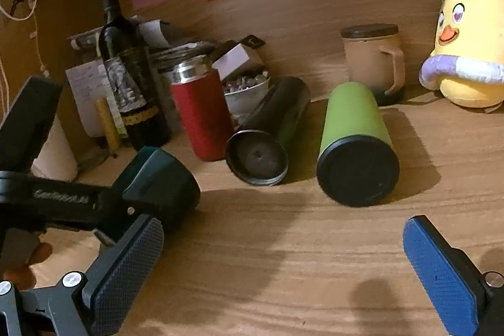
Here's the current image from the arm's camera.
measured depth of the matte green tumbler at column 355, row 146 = 0.206 m.
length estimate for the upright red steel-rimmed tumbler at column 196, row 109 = 0.131 m.
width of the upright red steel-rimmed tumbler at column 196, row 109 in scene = 0.060 m.
